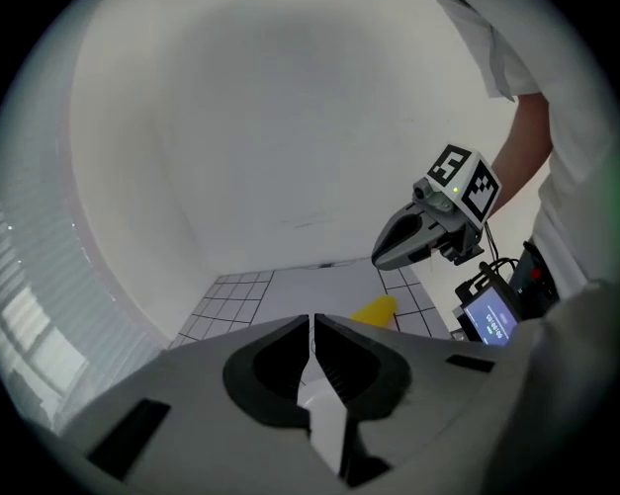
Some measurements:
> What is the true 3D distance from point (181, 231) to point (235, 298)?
About 26.1 centimetres
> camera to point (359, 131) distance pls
About 26.3 centimetres
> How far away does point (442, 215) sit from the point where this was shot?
About 13.7 centimetres
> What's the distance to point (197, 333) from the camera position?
About 28.3 centimetres
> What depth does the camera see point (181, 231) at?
About 36.3 centimetres
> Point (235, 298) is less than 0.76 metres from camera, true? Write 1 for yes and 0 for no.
1
